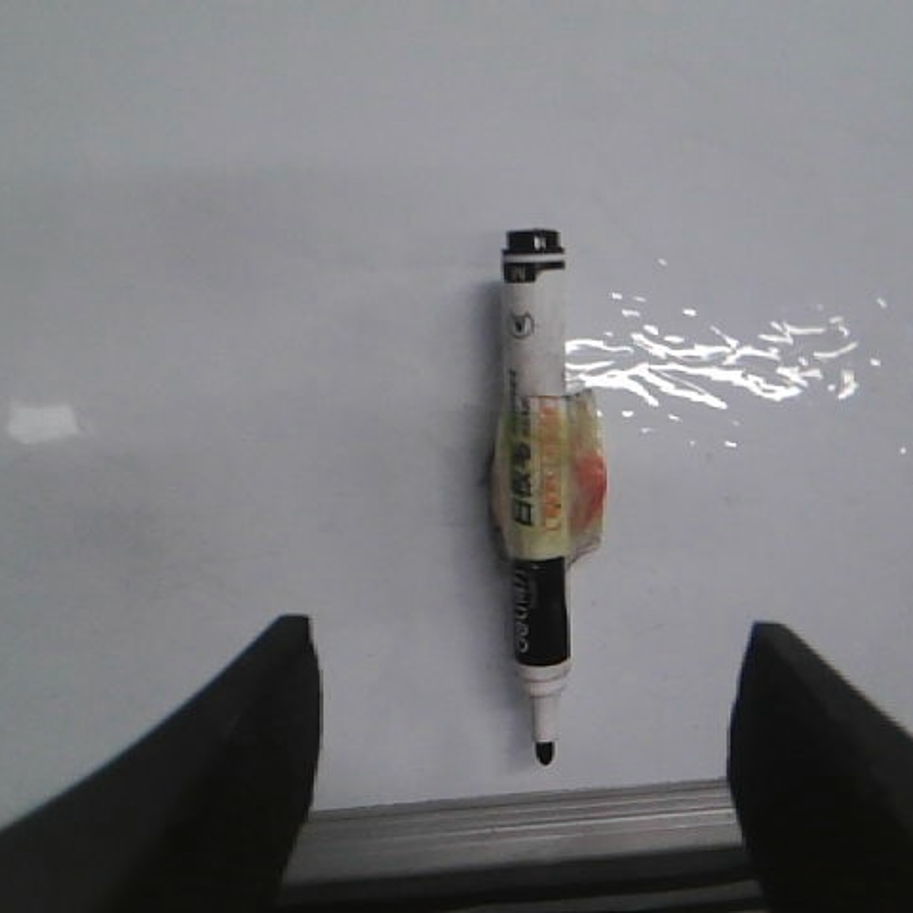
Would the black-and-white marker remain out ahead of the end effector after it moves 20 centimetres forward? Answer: No
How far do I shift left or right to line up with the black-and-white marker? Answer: 0.3 centimetres to the right, approximately.
